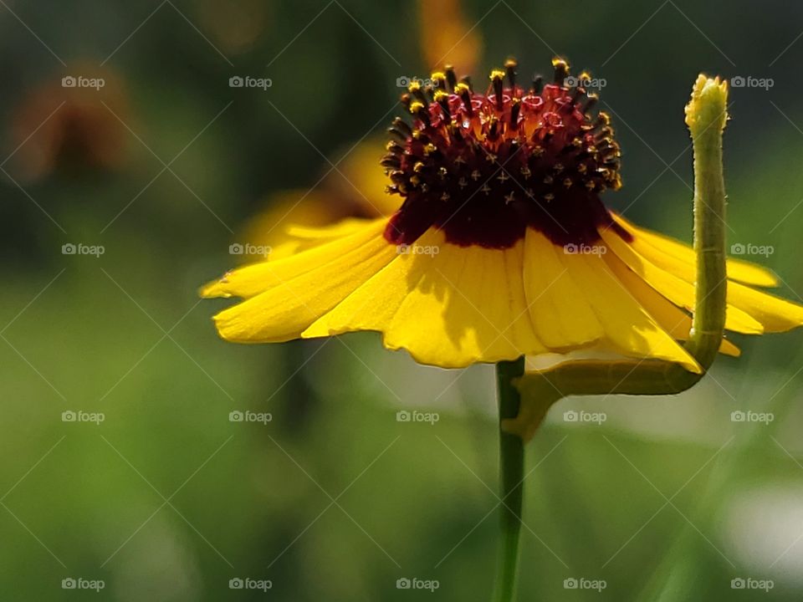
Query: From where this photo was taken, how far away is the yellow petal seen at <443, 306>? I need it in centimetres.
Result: 5.8 cm.
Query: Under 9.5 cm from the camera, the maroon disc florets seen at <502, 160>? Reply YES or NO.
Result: YES.
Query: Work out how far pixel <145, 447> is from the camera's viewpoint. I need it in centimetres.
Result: 8.7 cm.
